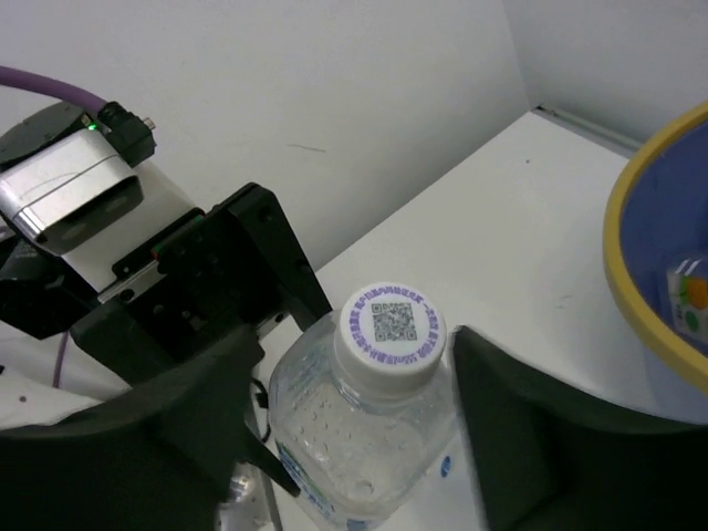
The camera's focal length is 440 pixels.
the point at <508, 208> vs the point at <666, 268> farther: the point at <508, 208>
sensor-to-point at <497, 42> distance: 815 millimeters
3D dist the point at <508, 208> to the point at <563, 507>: 674 millimeters
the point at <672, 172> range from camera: 315 millimeters
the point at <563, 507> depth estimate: 67 millimeters
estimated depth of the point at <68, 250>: 178 millimeters
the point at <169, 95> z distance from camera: 665 millimeters
